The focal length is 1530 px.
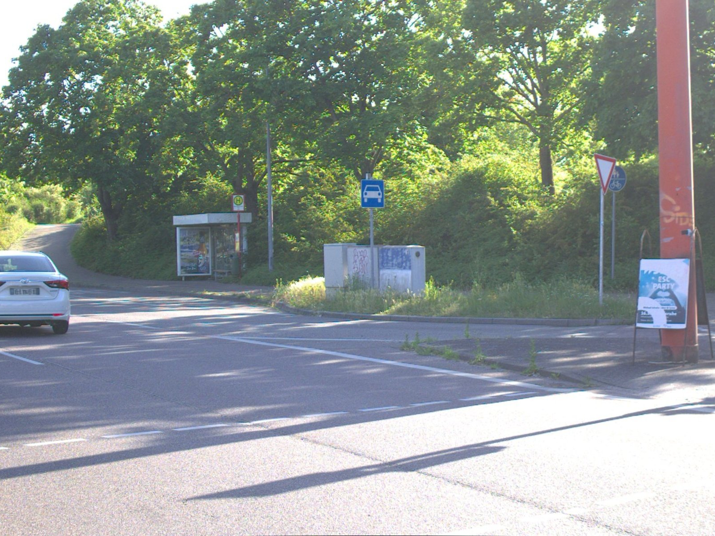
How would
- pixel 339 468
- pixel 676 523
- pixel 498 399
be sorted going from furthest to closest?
pixel 498 399 → pixel 339 468 → pixel 676 523

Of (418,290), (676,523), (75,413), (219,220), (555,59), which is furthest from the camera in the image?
(219,220)

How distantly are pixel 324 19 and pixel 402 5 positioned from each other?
3280mm

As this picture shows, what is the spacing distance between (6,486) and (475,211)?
106 ft

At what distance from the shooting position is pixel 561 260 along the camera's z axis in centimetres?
3691

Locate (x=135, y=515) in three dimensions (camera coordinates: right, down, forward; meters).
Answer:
(-1.24, 1.37, 8.55)

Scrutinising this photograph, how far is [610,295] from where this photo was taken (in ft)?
94.8

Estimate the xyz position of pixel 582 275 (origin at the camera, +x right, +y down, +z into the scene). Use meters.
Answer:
(5.29, 0.17, 35.95)

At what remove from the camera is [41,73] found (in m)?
64.7

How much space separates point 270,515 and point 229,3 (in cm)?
4885

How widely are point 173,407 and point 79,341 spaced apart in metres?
9.44

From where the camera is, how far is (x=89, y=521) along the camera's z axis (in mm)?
8467

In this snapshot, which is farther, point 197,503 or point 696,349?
point 696,349

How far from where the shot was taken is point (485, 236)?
41.1 metres

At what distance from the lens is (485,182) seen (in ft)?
140

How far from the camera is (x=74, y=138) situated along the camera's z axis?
207 feet

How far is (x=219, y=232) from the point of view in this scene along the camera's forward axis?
195 feet

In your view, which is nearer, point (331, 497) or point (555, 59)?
point (331, 497)

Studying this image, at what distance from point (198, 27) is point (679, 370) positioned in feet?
137

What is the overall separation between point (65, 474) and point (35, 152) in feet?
197

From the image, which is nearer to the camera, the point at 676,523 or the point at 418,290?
the point at 676,523

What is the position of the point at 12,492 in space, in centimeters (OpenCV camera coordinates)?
(-212, 137, 941)

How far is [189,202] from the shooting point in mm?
65057
